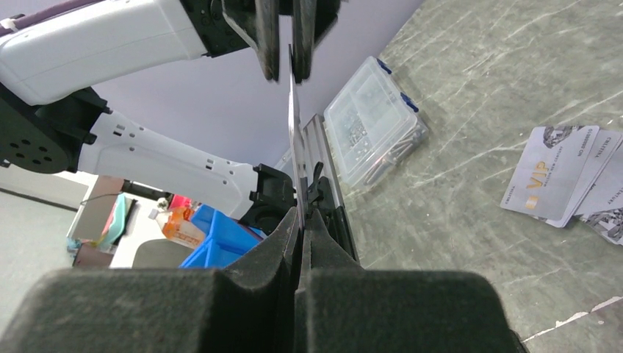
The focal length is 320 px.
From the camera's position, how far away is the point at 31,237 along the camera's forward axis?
2.47 meters

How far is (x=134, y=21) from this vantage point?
0.24 m

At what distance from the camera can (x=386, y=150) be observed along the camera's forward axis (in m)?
0.42

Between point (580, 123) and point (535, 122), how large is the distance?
0.121ft

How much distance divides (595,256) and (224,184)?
37.2cm

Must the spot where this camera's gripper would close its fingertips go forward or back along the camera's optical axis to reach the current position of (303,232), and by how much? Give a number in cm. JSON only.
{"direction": "back", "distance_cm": 3.8}

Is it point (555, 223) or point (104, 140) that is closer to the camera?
point (555, 223)

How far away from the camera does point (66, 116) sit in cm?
32.1

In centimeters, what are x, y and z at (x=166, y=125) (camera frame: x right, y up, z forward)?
(-32.7, 10.7, 68.8)

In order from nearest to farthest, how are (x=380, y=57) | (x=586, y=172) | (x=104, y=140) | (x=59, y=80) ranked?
1. (x=586, y=172)
2. (x=59, y=80)
3. (x=104, y=140)
4. (x=380, y=57)

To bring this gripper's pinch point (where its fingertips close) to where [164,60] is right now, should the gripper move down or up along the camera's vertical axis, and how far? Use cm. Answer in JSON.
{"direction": "up", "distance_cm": 11.6}

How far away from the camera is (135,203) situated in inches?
114.19

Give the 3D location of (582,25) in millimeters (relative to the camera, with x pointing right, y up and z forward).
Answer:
(257, 145, 306)

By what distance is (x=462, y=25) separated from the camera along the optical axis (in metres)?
0.44

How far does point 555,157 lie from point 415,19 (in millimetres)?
374

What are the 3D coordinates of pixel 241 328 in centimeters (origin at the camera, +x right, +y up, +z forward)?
(-1.0, -2.1, 4.4)

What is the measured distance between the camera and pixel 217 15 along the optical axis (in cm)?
23.9

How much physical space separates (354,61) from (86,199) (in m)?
0.76

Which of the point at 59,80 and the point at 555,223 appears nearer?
the point at 555,223

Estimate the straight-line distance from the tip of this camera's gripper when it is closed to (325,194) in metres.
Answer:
0.40

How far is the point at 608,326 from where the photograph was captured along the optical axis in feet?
0.70

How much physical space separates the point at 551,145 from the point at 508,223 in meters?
0.08

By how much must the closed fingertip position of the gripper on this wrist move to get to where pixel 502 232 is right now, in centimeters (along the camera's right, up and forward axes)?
(17.7, -3.4, 14.3)

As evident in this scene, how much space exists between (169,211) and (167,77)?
0.44 metres

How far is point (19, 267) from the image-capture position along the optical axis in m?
2.33

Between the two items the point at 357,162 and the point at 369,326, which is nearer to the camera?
the point at 369,326

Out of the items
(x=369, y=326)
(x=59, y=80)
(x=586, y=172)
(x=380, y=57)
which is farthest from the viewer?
(x=380, y=57)
